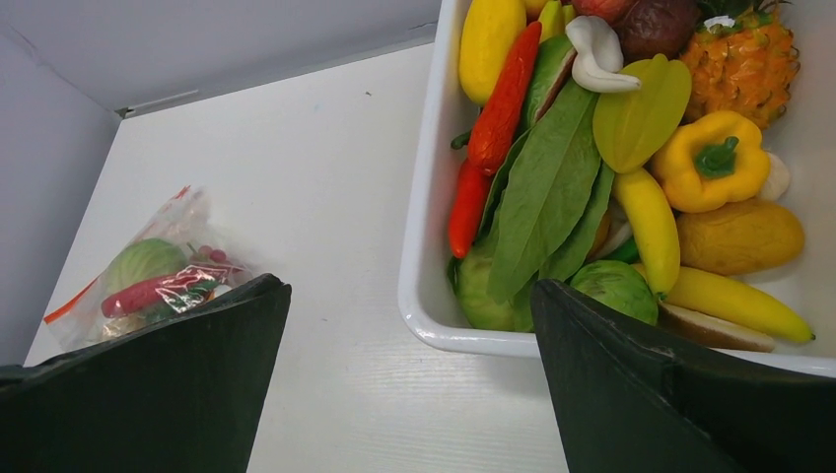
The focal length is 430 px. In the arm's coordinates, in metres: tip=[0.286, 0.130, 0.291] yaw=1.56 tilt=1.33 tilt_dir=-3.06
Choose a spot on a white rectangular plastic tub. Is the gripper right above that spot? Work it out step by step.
White rectangular plastic tub: at (800, 283)
Going straight down, the gripper lands at: (487, 354)
Offset right in the picture ≈ 0.228 m
Offset up in the picture ≈ 0.062 m
Picture right, in the arm's axes = (cos(yaw), sin(yaw)) = (cos(1.56), sin(1.56)) = (0.011, 1.000)
Picture up, in the arm's axes = (-sin(yaw), cos(yaw)) = (-1.000, 0.011)
Move = offset right × picture right + offset up × picture up = 0.228 × (0.011, 1.000) + 0.062 × (-1.000, 0.011) = (-0.059, 0.229) m
Goal = tip + move = (0.286, 0.130) + (-0.059, 0.229) = (0.227, 0.359) m
Distance to move = √((-0.059)² + 0.229²) = 0.236 m
Lined up (within 0.02 m)? 0.236 ≥ 0.02, so no
